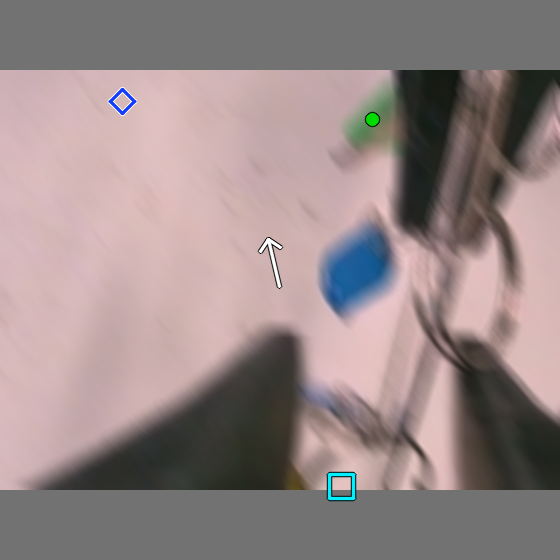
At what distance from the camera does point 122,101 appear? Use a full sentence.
The estimated depth of point 122,101 from the camera is 0.442 meters.

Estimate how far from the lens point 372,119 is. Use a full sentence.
Seen from the camera, point 372,119 lies at a depth of 0.487 meters.

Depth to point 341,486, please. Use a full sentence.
The z-distance from the camera to point 341,486 is 0.397 meters.

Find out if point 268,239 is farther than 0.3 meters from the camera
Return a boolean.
true

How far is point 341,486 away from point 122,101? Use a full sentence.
The Euclidean distance from point 341,486 to point 122,101 measures 0.213 meters.

